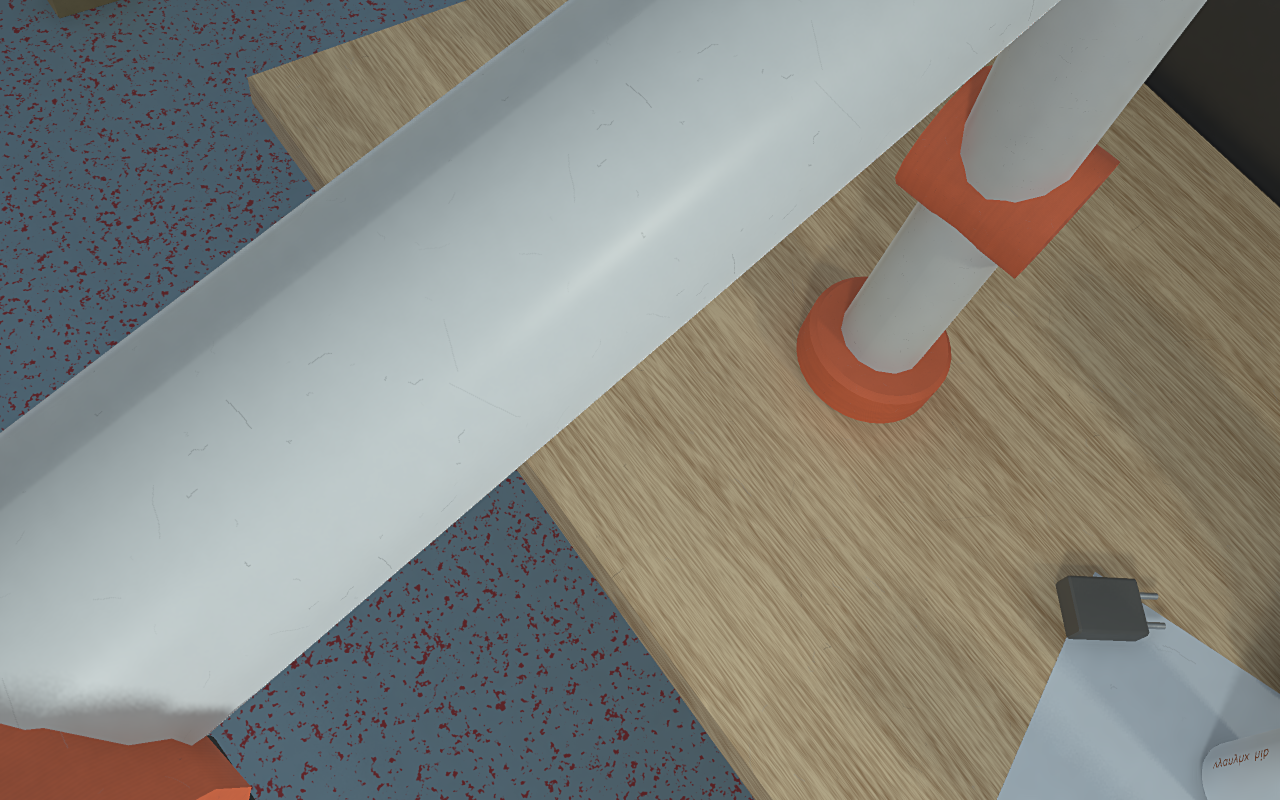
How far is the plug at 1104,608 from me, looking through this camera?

Around 24.9 inches

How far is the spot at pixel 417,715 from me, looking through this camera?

Around 45.7 inches

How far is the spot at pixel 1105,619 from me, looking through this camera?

Around 24.8 inches

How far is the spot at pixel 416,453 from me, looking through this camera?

Around 6.1 inches

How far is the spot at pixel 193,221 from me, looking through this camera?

Around 55.4 inches

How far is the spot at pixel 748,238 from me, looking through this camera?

Around 6.9 inches

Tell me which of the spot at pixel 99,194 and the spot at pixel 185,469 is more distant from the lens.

The spot at pixel 99,194

